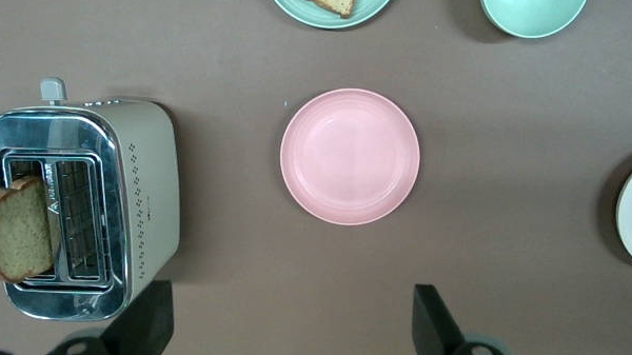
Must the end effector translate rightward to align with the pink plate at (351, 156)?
Yes
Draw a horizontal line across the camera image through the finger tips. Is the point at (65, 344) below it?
Yes
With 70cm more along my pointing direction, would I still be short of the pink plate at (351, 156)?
No
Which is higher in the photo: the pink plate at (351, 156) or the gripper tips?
The pink plate at (351, 156)
